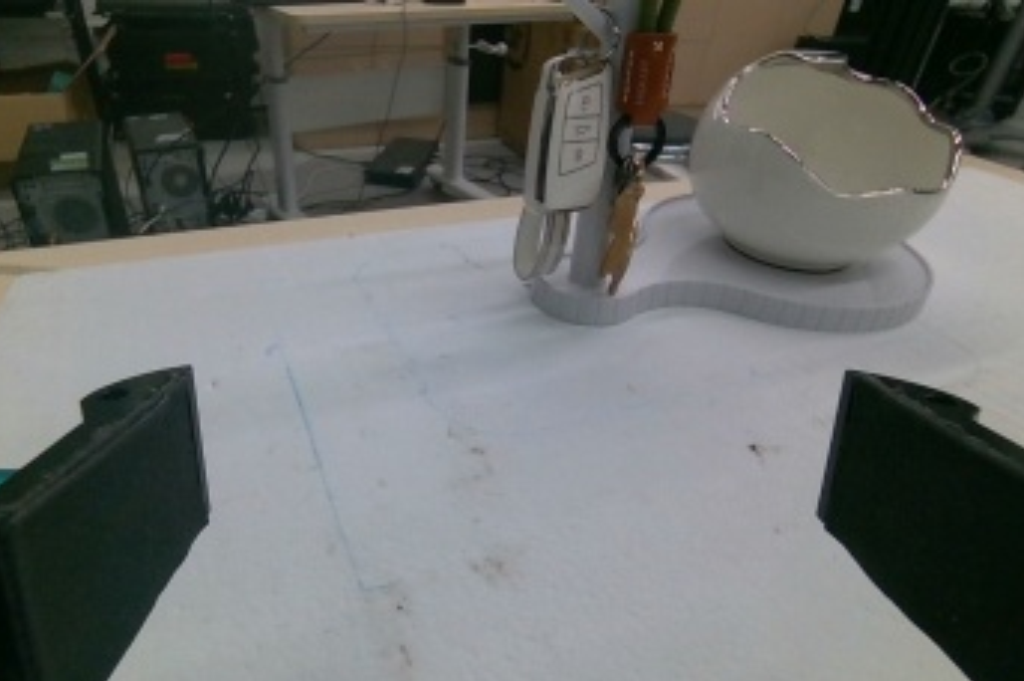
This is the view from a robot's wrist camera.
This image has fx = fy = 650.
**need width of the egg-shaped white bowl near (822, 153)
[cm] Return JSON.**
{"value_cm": 12.8}

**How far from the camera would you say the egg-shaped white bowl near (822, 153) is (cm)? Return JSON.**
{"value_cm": 40.2}

